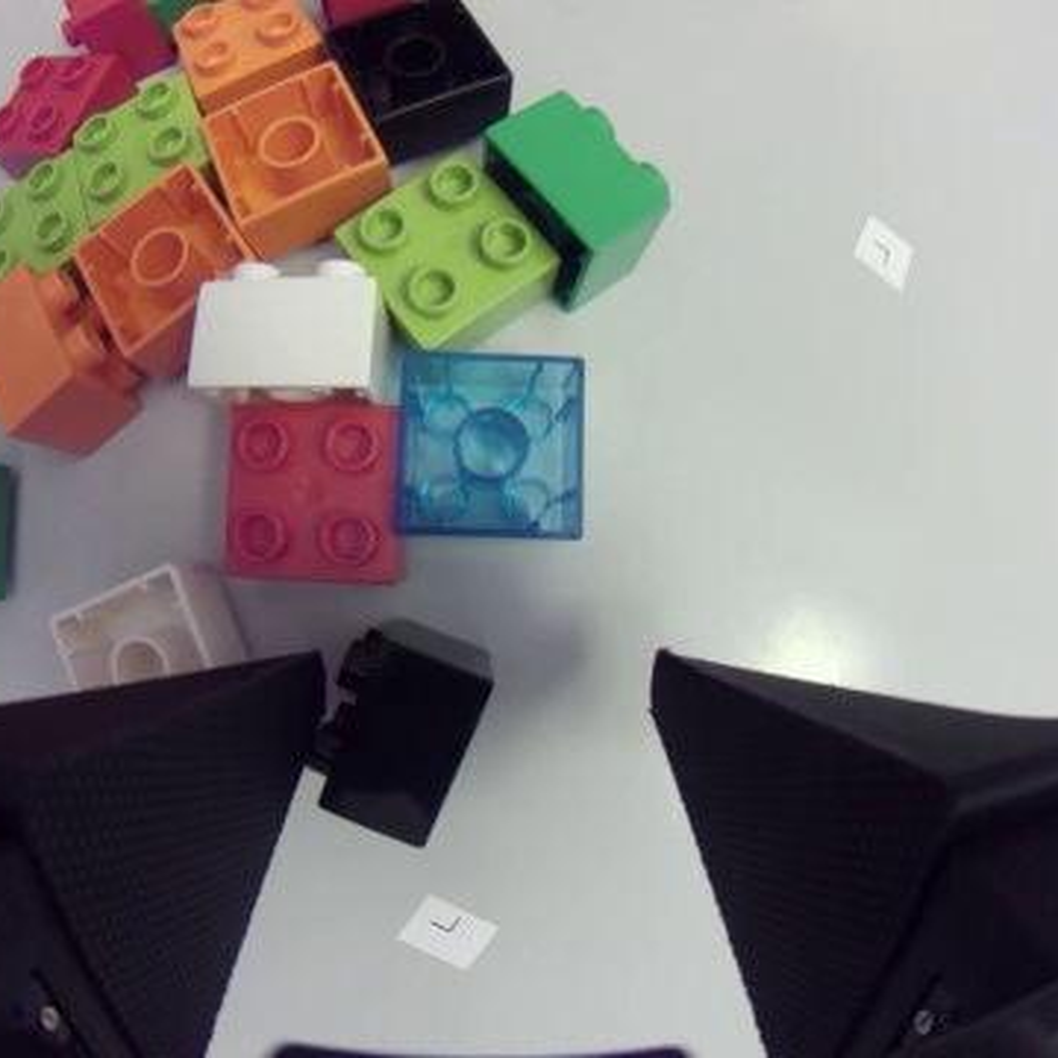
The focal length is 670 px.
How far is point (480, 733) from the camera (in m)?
0.131
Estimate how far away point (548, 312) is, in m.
0.138
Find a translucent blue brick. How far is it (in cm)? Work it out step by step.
Pixel: (486, 407)
Endpoints: (399, 443), (579, 448)
Size in pixels = √((579 - 399)² + (448 - 443)²) = 180 px
Actual size ≈ 3.1 cm
Depth = focal length × actual size / size in pixels = 670 × 3.1 / 180 = 11.5 cm
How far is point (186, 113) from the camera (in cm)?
11.9
